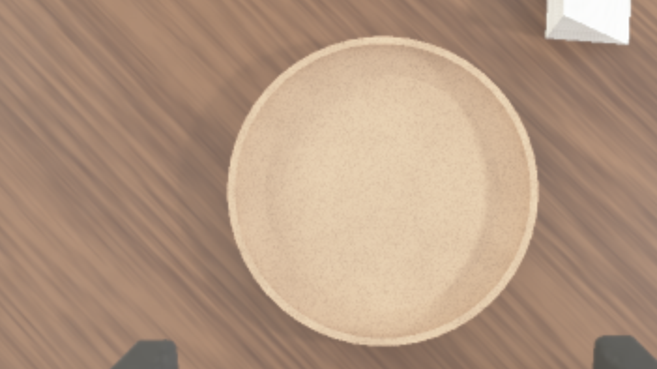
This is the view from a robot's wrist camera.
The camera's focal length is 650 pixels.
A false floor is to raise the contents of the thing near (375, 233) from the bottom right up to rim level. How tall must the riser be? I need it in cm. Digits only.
2
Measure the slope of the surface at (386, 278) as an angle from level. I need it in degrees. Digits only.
0
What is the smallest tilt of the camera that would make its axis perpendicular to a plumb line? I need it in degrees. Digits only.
83
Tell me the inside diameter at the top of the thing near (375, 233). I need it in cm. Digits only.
20
